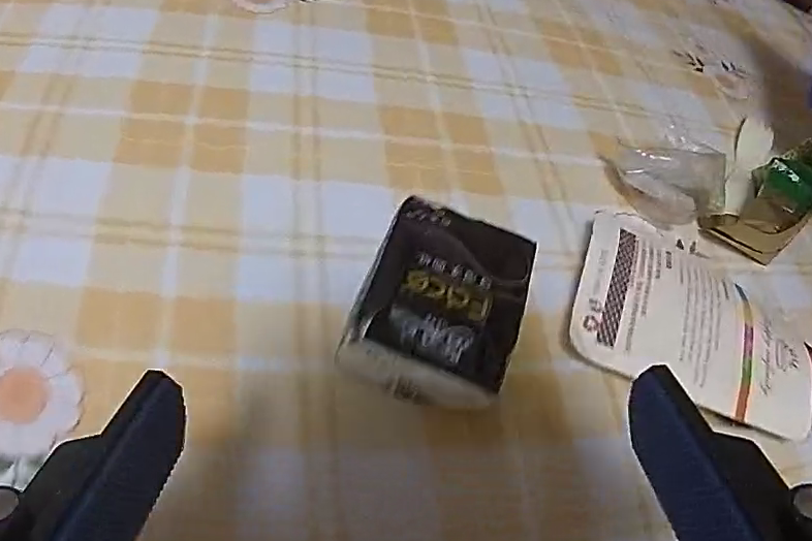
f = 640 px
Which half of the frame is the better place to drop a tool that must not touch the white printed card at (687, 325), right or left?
left
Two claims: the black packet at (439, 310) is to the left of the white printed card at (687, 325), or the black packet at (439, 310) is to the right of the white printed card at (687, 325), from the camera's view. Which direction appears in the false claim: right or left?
right
